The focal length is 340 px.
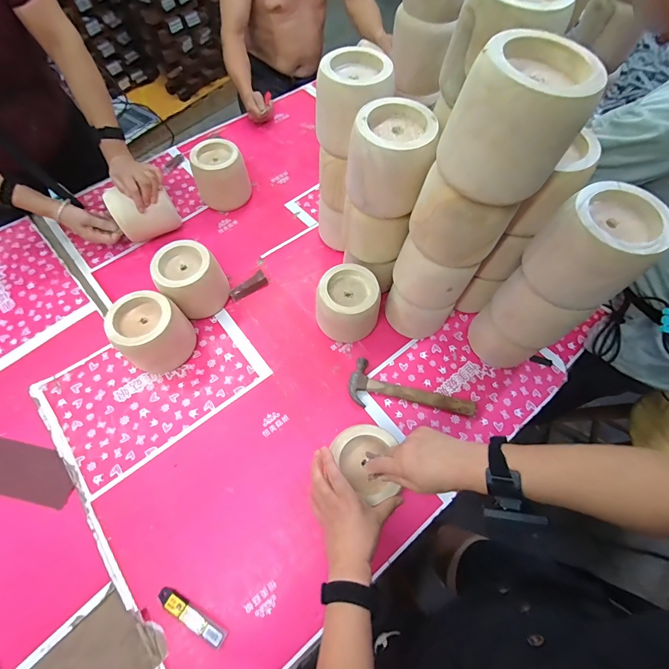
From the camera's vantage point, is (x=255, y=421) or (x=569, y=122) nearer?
(x=569, y=122)

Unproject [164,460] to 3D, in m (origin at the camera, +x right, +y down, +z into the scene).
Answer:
(-0.329, 0.244, 0.652)

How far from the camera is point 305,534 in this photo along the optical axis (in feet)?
1.948

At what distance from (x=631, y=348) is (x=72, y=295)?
4.040 feet

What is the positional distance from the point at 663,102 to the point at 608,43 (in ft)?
1.457

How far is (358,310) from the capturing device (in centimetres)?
66.2

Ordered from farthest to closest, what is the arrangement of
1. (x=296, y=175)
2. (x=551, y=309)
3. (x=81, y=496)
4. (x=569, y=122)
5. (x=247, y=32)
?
(x=247, y=32), (x=296, y=175), (x=81, y=496), (x=551, y=309), (x=569, y=122)

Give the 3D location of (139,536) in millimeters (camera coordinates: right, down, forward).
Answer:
(-344, 356, 596)

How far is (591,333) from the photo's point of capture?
2.498ft

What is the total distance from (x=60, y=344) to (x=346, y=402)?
66.0cm

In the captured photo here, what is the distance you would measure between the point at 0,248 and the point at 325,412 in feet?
3.132

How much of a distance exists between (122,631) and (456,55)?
100.2 cm

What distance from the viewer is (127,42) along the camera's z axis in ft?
6.407

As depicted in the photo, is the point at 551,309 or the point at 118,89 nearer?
the point at 551,309

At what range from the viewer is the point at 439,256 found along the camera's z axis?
0.523 metres

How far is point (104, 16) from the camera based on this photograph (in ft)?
6.001

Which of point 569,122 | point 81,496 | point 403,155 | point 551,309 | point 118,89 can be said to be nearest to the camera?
point 569,122

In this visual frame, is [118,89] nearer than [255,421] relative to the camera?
No

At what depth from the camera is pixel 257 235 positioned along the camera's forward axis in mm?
911

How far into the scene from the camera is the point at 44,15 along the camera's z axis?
0.651m

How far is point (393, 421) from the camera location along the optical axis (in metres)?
0.698

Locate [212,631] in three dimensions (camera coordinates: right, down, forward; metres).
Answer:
(-0.194, 0.469, 0.533)

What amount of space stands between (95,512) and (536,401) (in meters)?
0.892
